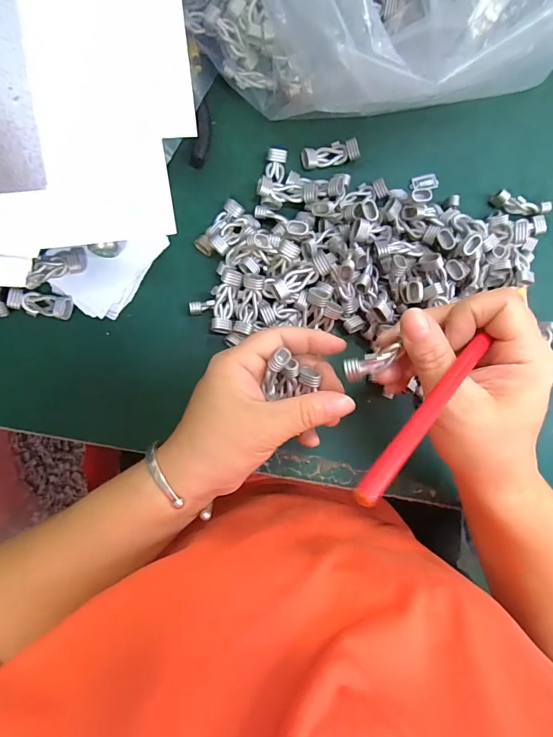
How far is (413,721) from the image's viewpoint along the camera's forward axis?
154mm

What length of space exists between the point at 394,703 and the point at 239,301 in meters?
0.239

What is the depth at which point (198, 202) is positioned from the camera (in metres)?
0.302

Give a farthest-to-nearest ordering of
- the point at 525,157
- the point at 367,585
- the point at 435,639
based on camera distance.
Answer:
the point at 525,157 > the point at 367,585 > the point at 435,639

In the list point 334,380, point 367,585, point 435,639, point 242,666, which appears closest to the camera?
point 242,666

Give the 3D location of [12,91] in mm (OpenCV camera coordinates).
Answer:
(-132, -139, 197)

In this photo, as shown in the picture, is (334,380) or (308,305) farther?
(308,305)

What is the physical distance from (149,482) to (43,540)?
0.244ft

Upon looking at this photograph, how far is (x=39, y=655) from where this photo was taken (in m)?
0.164

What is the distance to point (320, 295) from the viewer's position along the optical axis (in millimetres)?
281

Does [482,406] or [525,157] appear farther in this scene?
[525,157]

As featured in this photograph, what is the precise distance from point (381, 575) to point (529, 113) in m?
0.377

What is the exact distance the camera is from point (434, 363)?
0.203m

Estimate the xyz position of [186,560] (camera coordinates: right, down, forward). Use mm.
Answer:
(-49, 106, 218)

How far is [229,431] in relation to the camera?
0.712 feet

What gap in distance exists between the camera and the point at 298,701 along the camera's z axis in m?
0.153

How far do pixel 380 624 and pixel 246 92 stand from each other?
357mm

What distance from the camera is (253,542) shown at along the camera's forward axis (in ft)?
0.803

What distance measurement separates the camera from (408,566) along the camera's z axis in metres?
0.238

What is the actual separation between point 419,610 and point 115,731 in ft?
0.478

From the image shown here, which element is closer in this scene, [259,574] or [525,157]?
[259,574]

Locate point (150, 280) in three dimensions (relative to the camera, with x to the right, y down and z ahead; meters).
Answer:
(-0.095, -0.067, 0.297)

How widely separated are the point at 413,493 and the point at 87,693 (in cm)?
24.3
